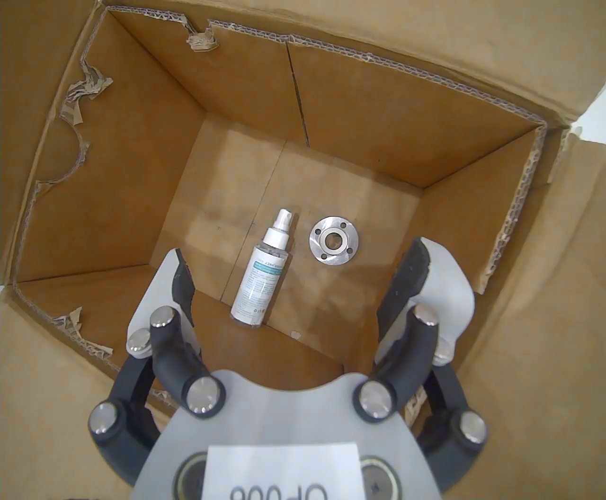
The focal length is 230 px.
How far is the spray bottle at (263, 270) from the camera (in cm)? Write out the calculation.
True size ~ 13.4 cm
Edges: (243, 323), (287, 210)
Size in the image = sqrt((287 - 243)**2 + (323 - 210)**2) = 121 px
Distance from the camera = focal length * true size / size in the image = 230 * 13.4 / 121 = 25.5 cm
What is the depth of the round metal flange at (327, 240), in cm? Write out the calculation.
True size ~ 5.5 cm
Edges: (309, 240), (358, 240)
Size in the image = 358 - 309 = 49 px
Distance from the camera = focal length * true size / size in the image = 230 * 5.5 / 49 = 25.8 cm
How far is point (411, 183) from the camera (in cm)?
24.3
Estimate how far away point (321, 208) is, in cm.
26.8
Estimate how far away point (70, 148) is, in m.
0.171
